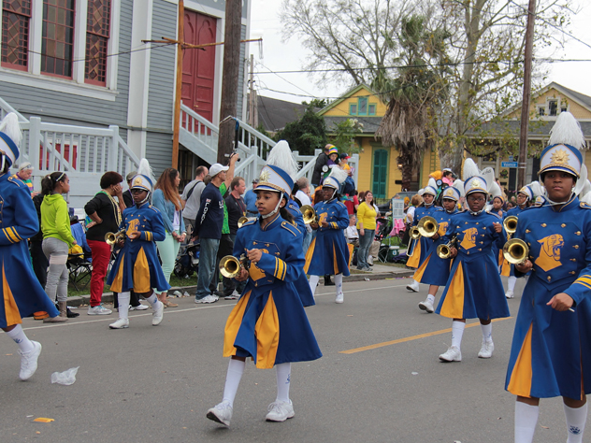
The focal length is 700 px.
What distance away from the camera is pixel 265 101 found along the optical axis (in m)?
55.6

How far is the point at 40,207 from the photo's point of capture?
935 centimetres

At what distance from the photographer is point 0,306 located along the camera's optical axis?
587 centimetres

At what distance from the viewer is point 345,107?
42.6 metres

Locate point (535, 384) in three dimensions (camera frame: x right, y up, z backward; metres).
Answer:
(1.44, -0.98, -4.18)

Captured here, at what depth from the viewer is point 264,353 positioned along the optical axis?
503 centimetres

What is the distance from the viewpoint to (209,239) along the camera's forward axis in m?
11.3

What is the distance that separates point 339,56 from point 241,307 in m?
41.4

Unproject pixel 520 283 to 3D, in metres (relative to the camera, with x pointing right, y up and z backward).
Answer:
(4.96, -1.37, -15.35)

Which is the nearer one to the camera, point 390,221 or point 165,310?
point 165,310

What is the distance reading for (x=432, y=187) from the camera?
12807 millimetres

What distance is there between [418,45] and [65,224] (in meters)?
27.3

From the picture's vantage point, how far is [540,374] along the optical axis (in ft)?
13.8

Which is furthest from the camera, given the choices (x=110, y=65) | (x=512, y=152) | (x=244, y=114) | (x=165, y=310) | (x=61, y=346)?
(x=512, y=152)

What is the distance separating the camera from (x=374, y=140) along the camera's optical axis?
39.4 metres

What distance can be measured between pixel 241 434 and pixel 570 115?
324cm

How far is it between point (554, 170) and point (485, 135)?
24390 millimetres

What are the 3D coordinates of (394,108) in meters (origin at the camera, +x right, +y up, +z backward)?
(4.85, 5.54, -34.33)

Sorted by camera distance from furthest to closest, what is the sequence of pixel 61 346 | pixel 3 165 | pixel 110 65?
pixel 110 65
pixel 61 346
pixel 3 165

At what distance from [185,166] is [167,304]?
10.7 m

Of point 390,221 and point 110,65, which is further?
point 390,221

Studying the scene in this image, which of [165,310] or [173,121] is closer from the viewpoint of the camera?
[165,310]

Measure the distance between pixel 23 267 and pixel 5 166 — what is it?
0.91 meters
